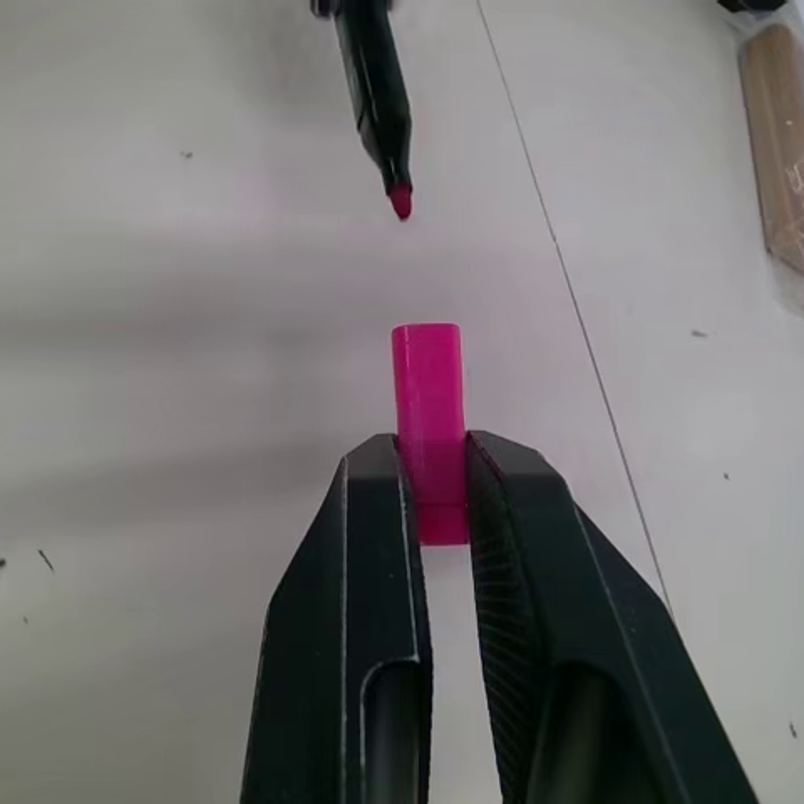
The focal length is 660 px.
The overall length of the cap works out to 0.03 m.
